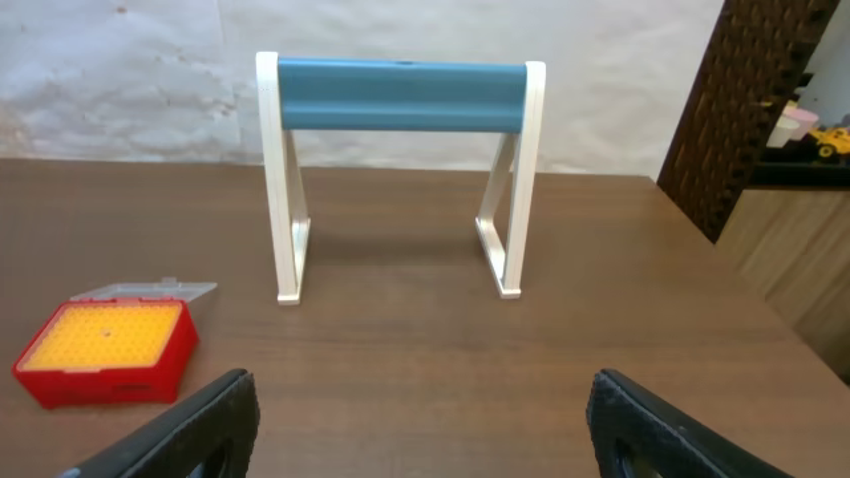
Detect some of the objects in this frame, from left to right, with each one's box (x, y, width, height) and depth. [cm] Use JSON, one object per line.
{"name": "red pipette tip box", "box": [12, 299, 186, 110], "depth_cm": 40.5}
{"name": "blue and white rack", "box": [256, 52, 290, 252], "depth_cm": 44.4}
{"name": "brown woven divider", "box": [657, 0, 181, 242], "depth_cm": 78.0}
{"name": "pink cup", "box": [782, 106, 37, 35], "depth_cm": 97.5}
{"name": "yellow toy truck", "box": [809, 127, 41, 35], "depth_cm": 97.5}

